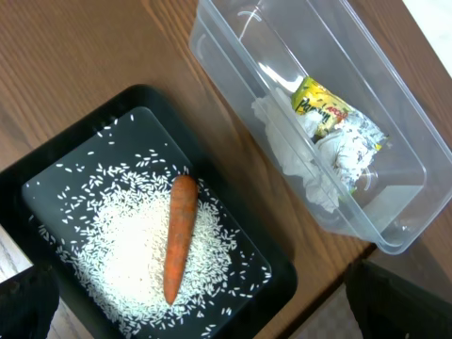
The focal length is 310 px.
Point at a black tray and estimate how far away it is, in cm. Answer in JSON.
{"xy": [21, 199], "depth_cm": 29.7}
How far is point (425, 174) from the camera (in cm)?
33.8
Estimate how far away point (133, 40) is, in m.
0.34
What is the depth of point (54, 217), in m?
0.30
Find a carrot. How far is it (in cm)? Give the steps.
Pixel: (184, 192)
Edge pixels: (174, 300), (186, 175)
Size in pixels = sqrt((186 - 174)^2 + (300 - 175)^2) = 126 px
Physical size ≈ 12.8 cm
Distance = focal length * physical size / size in pixels = 310 * 12.8 / 126 = 31.5 cm
